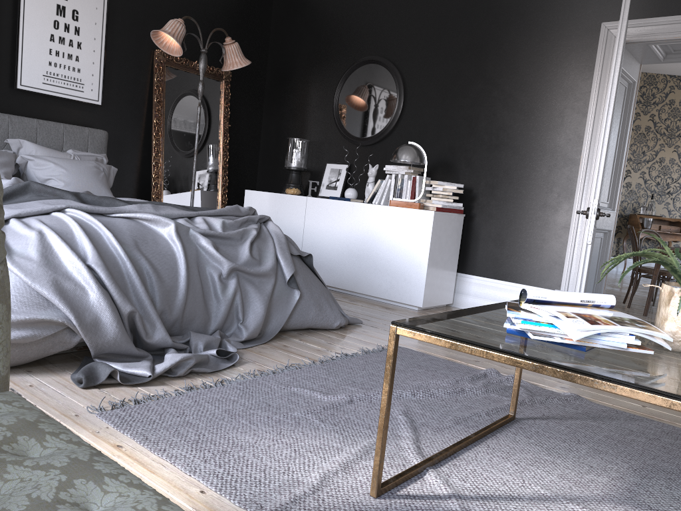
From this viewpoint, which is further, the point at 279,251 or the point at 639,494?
the point at 279,251

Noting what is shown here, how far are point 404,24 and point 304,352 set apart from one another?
3949 millimetres

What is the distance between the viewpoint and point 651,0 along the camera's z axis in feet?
14.9

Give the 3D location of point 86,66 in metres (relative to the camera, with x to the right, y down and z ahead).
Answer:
(-2.34, -1.84, 5.42)

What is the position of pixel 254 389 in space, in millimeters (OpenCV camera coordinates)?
(-393, 558, 2694)

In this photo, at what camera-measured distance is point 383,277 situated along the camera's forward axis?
17.6 feet

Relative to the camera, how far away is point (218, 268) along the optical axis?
345 centimetres

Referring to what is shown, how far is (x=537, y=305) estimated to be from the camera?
1692 millimetres

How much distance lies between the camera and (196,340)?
3.11m

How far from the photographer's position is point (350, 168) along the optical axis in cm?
640

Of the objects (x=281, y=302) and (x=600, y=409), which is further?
(x=281, y=302)

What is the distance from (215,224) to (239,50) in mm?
2870

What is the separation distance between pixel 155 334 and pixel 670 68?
446 inches

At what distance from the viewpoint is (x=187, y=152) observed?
6.34m

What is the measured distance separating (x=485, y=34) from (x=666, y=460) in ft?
13.7

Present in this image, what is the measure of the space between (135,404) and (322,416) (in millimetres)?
757

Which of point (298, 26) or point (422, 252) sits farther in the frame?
point (298, 26)

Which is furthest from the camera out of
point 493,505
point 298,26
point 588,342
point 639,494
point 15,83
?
point 298,26

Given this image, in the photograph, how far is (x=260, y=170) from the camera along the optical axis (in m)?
7.28

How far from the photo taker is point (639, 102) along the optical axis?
1137 centimetres

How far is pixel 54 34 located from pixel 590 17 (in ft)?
14.9

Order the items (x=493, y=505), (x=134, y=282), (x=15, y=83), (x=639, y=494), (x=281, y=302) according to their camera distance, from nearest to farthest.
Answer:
(x=493, y=505), (x=639, y=494), (x=134, y=282), (x=281, y=302), (x=15, y=83)

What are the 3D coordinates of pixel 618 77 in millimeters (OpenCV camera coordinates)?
(1809, -1233, 3833)
